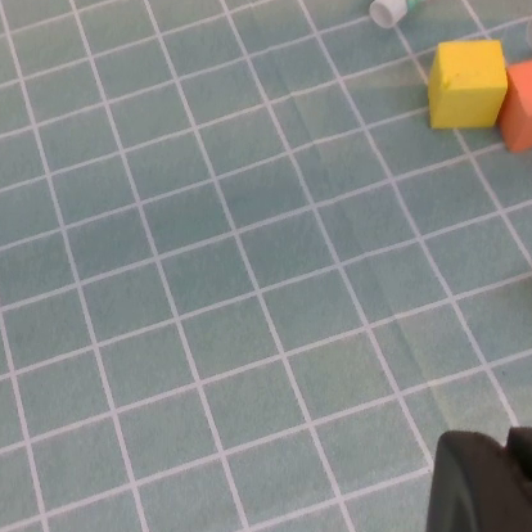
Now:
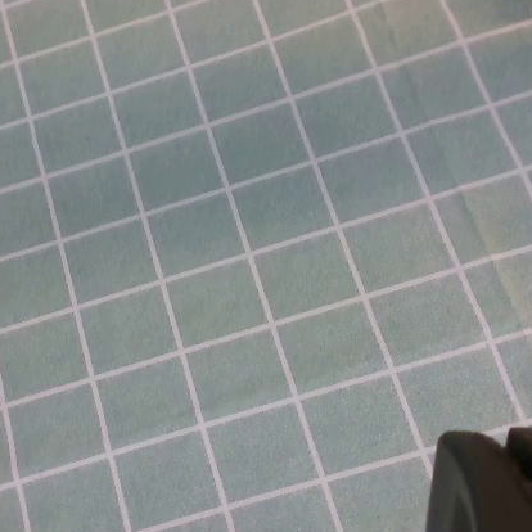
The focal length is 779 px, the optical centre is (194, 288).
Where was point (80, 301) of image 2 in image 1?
[32, 434]
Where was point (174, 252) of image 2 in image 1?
[125, 382]
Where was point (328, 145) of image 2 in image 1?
[271, 276]
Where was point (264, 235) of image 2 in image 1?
[212, 364]
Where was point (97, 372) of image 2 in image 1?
[48, 508]
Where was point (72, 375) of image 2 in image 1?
[23, 513]
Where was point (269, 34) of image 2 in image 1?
[213, 172]
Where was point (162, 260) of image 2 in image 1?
[114, 390]
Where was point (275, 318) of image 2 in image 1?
[225, 447]
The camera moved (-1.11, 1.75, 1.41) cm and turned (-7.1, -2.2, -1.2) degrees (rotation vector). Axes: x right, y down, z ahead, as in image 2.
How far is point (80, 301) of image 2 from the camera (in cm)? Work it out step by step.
In image 1: (32, 434)
Lens distortion: small
With the camera's turn undone = (32, 434) rotated by (7.1, 2.2, 1.2) degrees = (63, 332)
Parallax in y = 332 - 301 = 31 px
Pixels from centre = 332 - 288 = 44 px
Depth = (focal length * move down - pixels from centre * move ahead) / parallax = (779 * 1.75 - 44 * 1.41) / 31 = (1363.25 - 62.04) / 31 = 1301.21 / 31 = 42.0 cm
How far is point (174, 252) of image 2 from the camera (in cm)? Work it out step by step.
In image 1: (125, 382)
Lens distortion: small
With the camera's turn undone = (125, 382) rotated by (7.1, 2.2, 1.2) degrees = (155, 284)
Parallax in y = 284 - 252 = 32 px
Pixels from centre = 284 - 288 = -4 px
Depth = (focal length * move down - pixels from centre * move ahead) / parallax = (779 * 1.75 - (-4) * 1.41) / 32 = (1363.25 - (-5.64)) / 32 = 1368.89 / 32 = 42.8 cm
